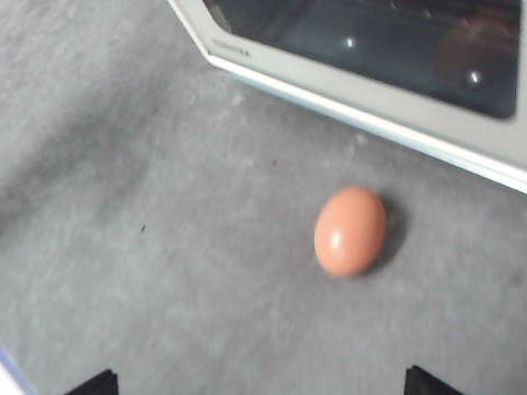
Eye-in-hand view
Wider than 3 centimeters? I mean the egg located at (349, 232). yes
Tell me the distance from the viewpoint to the egg located at (349, 232). 30.6 centimeters
Tell me how far into the scene the cream TOSHIBA toaster oven located at (489, 85) sits, measured from the camera. 24.8 centimeters
